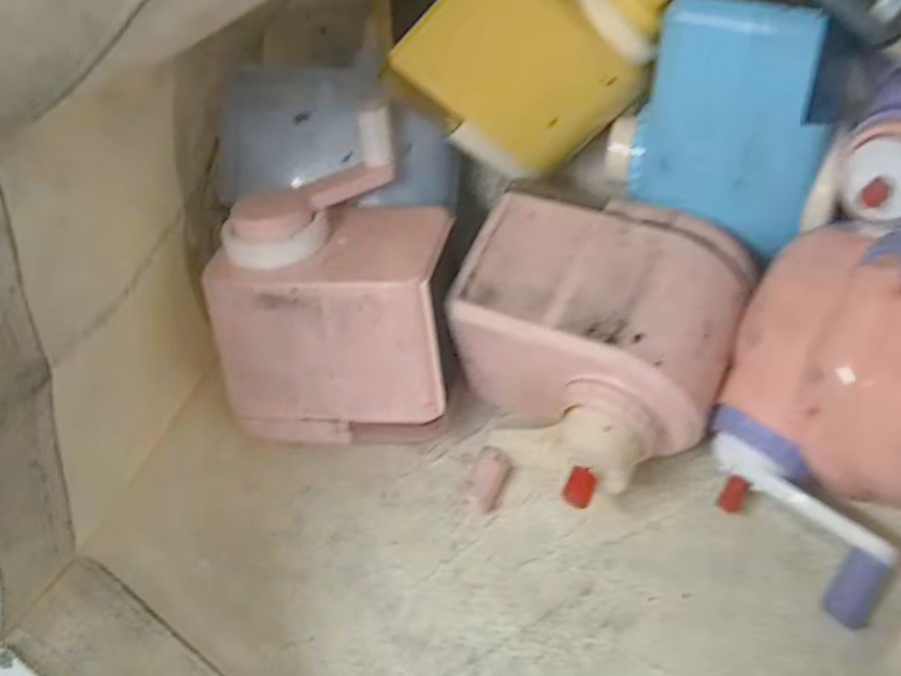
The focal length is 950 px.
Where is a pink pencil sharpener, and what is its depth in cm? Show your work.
Pixel: (598, 300)
Endpoints: (450, 298), (716, 386)
Apparent size = sqrt((716 - 450)**2 + (386 - 298)**2) = 280 px
True size ~ 8.0 cm
Depth = focal length * true size / apparent size = 950 * 8.0 / 280 = 27.1 cm
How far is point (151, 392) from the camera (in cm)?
29.9
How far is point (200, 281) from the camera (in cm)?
30.4
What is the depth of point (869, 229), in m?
0.273
